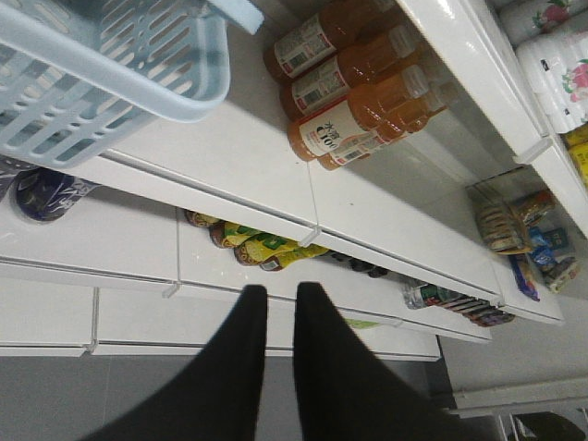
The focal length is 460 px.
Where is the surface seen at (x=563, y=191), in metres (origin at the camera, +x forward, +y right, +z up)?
(0.609, 0.348, 0.038)

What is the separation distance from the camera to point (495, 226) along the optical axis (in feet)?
4.45

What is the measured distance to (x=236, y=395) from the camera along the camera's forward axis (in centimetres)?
7.1

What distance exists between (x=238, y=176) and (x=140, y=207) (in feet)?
1.05

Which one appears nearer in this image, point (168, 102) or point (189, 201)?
point (168, 102)

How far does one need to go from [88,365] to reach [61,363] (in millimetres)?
62

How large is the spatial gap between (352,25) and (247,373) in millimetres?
628

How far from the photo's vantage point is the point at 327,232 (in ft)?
2.21

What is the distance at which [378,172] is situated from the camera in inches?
35.57

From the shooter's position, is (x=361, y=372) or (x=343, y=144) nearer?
(x=361, y=372)

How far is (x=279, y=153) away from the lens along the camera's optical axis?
636 mm

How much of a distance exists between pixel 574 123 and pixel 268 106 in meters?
0.42

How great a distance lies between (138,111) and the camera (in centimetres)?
29.3

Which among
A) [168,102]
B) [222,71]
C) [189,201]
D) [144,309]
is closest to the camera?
[168,102]

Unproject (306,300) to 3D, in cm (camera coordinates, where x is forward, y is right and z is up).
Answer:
(10.6, 0.3, -1.8)

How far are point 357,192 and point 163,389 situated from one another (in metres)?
0.73

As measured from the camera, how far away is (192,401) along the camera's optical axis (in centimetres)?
6.9

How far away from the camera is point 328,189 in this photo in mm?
713

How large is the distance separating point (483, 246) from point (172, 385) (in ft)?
4.54

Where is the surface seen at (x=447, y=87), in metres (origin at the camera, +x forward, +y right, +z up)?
(0.760, 0.251, 0.219)

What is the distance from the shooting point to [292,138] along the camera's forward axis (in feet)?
2.18

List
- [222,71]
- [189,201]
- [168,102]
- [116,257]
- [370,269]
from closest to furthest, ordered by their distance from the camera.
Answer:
[168,102]
[222,71]
[189,201]
[116,257]
[370,269]

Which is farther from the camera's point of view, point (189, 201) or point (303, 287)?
point (189, 201)
